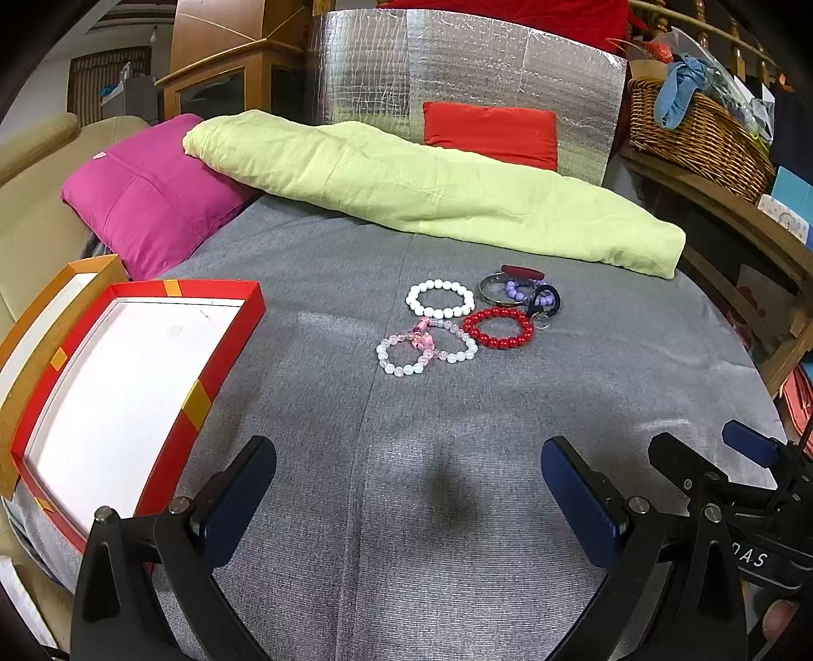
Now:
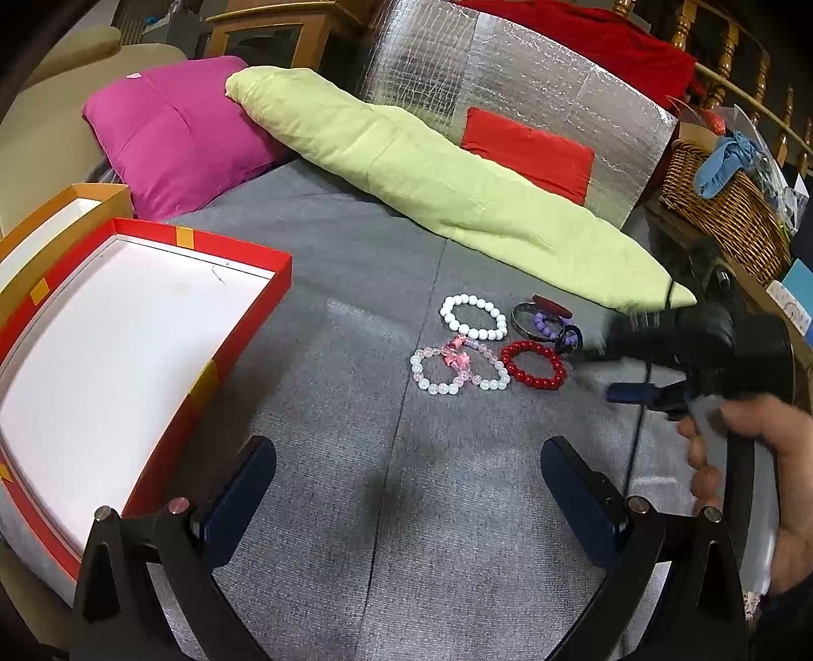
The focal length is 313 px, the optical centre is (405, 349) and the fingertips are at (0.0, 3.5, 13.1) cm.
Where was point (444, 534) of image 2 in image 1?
[413, 502]
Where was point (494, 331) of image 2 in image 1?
[460, 307]
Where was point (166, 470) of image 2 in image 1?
[172, 475]
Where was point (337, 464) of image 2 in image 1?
[310, 450]
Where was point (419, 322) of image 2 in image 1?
[385, 315]
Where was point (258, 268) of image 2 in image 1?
[236, 300]
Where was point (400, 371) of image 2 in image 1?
[368, 361]
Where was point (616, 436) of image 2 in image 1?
[607, 386]
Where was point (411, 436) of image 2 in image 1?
[377, 416]
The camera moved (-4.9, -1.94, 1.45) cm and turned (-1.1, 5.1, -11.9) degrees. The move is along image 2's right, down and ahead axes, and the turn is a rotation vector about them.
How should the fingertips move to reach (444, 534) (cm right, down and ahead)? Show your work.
Same point in image 1: (413, 502)
Lens distortion: too large to triangulate
Estimated depth ≈ 14.9 cm
Right of the camera ≈ 2.1 cm
Down from the camera ≈ 10.1 cm
Offset = (right, down, depth) − fingertips = (2.1, 10.1, 14.9) − (0.0, 3.5, 13.1) = (2.1, 6.6, 1.8) cm
Would closing now pinch that exact spot? no
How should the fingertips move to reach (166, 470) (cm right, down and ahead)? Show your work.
Same point in image 1: (172, 475)
Lens distortion: too large to triangulate
Estimated depth ≈ 11.6 cm
Right of the camera ≈ -12.3 cm
Down from the camera ≈ 6.2 cm
Offset = (right, down, depth) − fingertips = (-12.3, 6.2, 11.6) − (0.0, 3.5, 13.1) = (-12.3, 2.7, -1.5) cm
Would closing now pinch that exact spot? no
